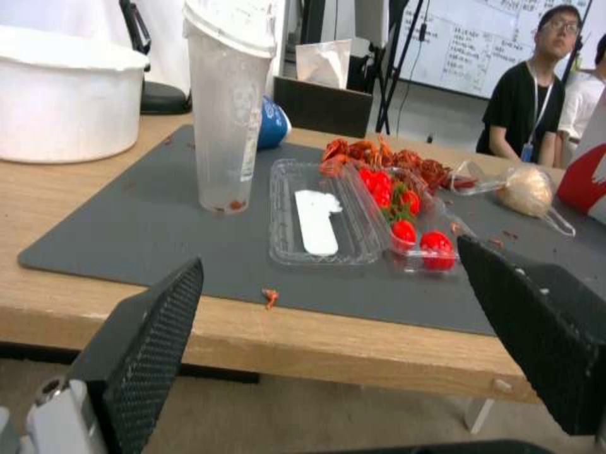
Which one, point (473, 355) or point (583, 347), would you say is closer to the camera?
point (583, 347)

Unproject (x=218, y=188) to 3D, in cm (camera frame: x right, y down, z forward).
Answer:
(-8.7, -3.2, 32.1)

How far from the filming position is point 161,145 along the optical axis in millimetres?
462

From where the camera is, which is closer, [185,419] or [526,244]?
[526,244]

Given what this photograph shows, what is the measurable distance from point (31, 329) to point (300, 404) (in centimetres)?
100.2

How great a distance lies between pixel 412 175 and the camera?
443 millimetres

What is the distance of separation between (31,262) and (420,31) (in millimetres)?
2624

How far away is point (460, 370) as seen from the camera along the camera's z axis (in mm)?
219

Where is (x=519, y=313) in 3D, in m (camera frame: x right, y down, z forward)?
(0.062, 0.018, 0.087)

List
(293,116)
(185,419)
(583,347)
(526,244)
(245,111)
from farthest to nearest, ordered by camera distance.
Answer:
1. (185,419)
2. (293,116)
3. (526,244)
4. (245,111)
5. (583,347)

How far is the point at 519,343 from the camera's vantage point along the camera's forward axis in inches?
3.48

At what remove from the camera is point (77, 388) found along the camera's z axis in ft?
0.207

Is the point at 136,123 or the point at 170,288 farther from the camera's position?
the point at 136,123

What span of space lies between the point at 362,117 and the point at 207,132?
49.4 cm

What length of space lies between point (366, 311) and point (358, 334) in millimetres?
24

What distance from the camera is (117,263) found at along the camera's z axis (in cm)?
24.2

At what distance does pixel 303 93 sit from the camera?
68.1 cm

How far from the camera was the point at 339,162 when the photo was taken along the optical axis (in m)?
0.447

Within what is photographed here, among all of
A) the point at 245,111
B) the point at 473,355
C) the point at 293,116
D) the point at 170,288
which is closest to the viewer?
the point at 170,288

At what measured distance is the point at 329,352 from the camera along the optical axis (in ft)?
0.692

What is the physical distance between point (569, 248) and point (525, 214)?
0.282ft

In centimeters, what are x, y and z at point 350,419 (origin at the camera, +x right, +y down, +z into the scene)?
(16.9, 50.4, 107.7)

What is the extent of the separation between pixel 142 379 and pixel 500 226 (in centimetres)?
48.8
